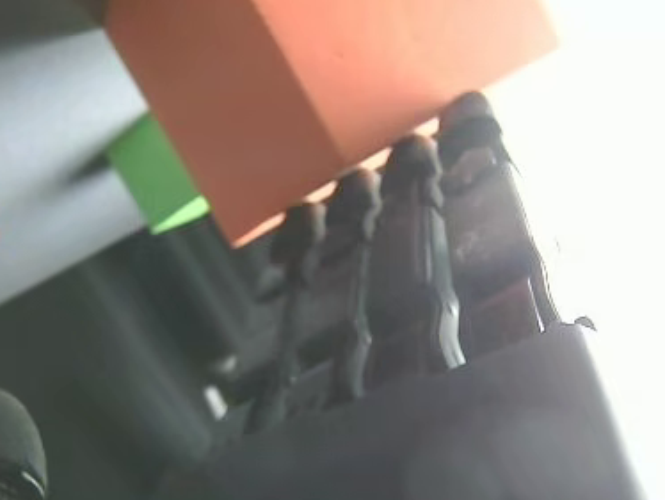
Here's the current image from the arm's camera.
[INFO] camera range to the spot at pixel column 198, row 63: 19.1 centimeters
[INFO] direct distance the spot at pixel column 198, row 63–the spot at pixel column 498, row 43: 9.2 centimeters
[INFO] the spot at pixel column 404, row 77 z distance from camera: 17.2 centimeters
